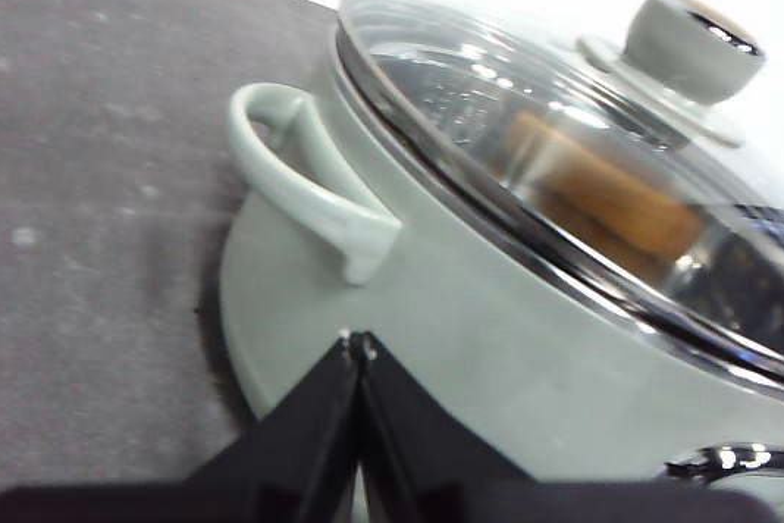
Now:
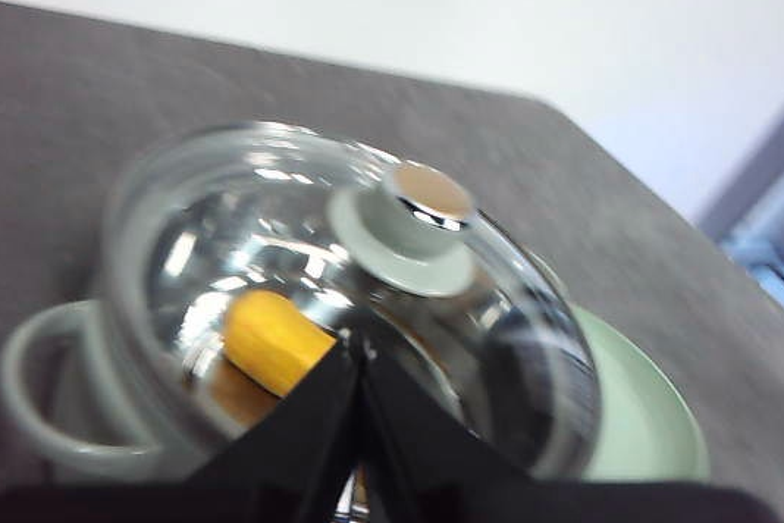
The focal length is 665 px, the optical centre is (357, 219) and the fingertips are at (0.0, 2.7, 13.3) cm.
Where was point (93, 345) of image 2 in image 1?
[316, 123]
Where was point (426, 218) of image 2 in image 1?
[720, 34]
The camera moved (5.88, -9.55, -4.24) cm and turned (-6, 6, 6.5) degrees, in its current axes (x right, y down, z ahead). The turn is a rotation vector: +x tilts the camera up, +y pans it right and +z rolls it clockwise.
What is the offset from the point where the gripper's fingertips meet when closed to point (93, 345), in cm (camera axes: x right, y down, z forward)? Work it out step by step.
Same point in image 1: (316, 123)
Lens distortion: small
Without the rotation = (316, 123) rotated by (6, -6, -6.5) degrees = (229, 58)
Disparity in y = 58 - 345 = -287 px
Pixels from centre = 58 - 219 = -161 px
Depth = (focal length * move down - pixels from centre * move ahead) / disparity = (665 * (-9.55) - (-161) * (-4.24)) / (-287) = (-6350.75 - 682.64) / (-287) = -7033.39 / (-287) = 24.5 cm
Right of the camera = (x - centre x) * depth / focal length = (93 - 357) * 24.5 / 665 = -9.7 cm
Down from the camera = (y - centre y) * depth / focal length = (345 - 219) * 24.5 / 665 = 4.6 cm
From the fingertips = (right, down, depth) - fingertips = (-9.7, 4.6, 24.5) - (0.0, 2.7, 13.3) = (-9.7, 1.9, 11.2) cm
Would the fingertips close on that exact spot? no
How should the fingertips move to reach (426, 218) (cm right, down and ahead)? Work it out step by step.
Same point in image 1: (720, 34)
Lens distortion: small
Without the rotation = (720, 34) rotated by (6, -6, -6.5) degrees = (619, -69)
Disparity in y = -69 - 218 = -287 px
Pixels from centre = -69 - 219 = -288 px
Depth = (focal length * move down - pixels from centre * move ahead) / disparity = (665 * (-9.55) - (-288) * (-4.24)) / (-287) = (-6350.75 - 1221.12) / (-287) = -7571.87 / (-287) = 26.4 cm
Right of the camera = (x - centre x) * depth / focal length = (426 - 357) * 26.4 / 665 = 2.7 cm
Down from the camera = (y - centre y) * depth / focal length = (218 - 219) * 26.4 / 665 = 0.0 cm
From the fingertips = (right, down, depth) - fingertips = (2.7, 0.0, 26.4) - (0.0, 2.7, 13.3) = (2.7, -2.7, 13.1) cm
Would the fingertips close on that exact spot? no
